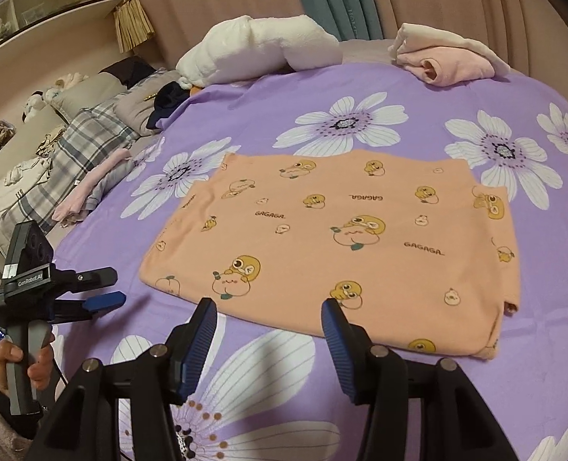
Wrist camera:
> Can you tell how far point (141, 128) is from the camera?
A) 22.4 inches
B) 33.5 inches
B) 33.5 inches
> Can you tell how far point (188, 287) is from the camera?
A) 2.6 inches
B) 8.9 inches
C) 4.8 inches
B) 8.9 inches
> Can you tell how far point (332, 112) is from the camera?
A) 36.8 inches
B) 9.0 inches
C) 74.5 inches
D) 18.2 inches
D) 18.2 inches
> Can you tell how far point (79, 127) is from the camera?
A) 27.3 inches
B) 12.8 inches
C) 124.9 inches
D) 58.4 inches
A) 27.3 inches
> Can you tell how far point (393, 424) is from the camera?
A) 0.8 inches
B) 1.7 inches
B) 1.7 inches
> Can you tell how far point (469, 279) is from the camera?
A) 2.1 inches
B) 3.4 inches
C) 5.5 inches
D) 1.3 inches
C) 5.5 inches
